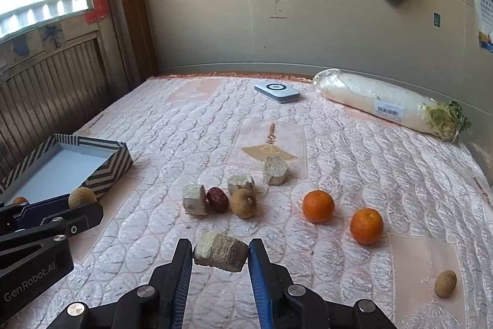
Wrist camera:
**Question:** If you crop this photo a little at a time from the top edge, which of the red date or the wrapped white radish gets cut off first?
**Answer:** The wrapped white radish.

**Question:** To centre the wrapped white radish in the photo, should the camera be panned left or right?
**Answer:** Right.

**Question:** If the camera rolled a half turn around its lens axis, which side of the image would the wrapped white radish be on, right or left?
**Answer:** Left.

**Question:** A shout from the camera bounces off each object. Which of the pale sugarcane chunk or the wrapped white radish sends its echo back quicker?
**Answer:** The pale sugarcane chunk.

